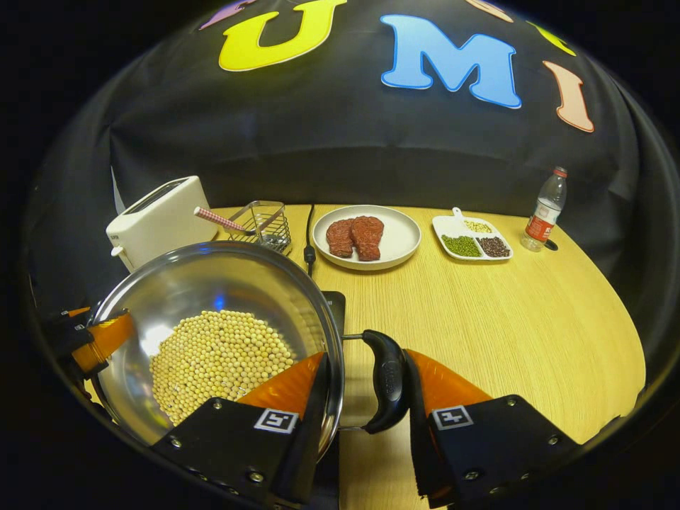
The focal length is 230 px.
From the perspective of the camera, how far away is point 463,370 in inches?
8.27

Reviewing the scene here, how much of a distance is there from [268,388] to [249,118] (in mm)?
597

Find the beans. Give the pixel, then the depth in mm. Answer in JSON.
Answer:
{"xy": [217, 358], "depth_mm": 178}

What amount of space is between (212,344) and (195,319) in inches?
1.95

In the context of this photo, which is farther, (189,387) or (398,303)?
(398,303)

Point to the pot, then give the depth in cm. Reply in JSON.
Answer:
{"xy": [210, 297], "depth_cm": 23.0}

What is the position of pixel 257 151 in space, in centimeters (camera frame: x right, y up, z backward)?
(-21.3, 29.3, -49.5)

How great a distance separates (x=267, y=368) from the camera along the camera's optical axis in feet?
0.574

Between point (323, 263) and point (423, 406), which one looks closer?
point (423, 406)

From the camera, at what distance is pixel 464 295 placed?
12.18 inches

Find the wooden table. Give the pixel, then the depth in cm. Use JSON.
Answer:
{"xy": [508, 318], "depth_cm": 26.0}

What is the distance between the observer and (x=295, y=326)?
193 millimetres

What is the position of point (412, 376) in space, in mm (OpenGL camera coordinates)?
(36, -71, -97)

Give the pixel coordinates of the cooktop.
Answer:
(336,304)

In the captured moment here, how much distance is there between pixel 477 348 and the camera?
0.233 metres

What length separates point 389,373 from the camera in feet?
0.342

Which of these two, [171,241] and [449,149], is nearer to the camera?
[171,241]

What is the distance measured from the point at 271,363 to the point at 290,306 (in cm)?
6.4

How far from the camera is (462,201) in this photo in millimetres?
507

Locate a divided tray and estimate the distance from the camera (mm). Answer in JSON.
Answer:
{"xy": [472, 242], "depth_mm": 397}

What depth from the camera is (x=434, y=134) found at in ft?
1.346

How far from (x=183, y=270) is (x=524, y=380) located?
0.447m

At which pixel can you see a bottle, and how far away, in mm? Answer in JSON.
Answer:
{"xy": [542, 210], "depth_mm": 325}
